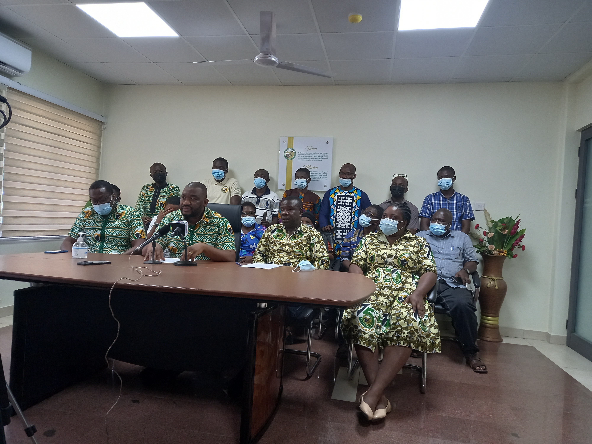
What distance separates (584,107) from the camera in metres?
3.73

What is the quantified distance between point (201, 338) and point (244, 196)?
8.88 feet

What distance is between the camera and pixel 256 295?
4.63ft

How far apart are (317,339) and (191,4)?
2996 millimetres

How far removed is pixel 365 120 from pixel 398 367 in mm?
3154

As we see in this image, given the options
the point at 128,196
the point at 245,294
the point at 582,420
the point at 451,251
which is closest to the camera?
the point at 245,294

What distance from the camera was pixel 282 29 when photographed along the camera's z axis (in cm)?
331

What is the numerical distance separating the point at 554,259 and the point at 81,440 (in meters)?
4.34

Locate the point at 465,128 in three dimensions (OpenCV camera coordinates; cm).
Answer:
(191, -105, 428)

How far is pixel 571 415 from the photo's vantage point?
84.7 inches

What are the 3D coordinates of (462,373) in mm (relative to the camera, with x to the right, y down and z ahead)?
(1217, 1104, 2779)

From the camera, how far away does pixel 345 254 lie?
11.8 feet

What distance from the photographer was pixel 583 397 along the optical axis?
2428 mm

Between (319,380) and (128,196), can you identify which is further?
(128,196)

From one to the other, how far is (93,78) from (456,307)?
195 inches

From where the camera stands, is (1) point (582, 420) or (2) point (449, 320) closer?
(1) point (582, 420)

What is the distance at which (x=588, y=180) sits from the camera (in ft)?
12.1

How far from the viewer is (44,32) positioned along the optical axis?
361cm

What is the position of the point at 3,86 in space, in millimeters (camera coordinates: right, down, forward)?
(-2789, -1290, 3631)

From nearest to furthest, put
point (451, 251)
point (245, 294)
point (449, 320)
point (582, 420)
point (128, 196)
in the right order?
point (245, 294), point (582, 420), point (451, 251), point (449, 320), point (128, 196)

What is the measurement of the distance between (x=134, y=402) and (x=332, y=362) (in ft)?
4.58

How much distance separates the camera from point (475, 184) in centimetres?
422

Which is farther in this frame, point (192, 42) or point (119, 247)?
point (192, 42)
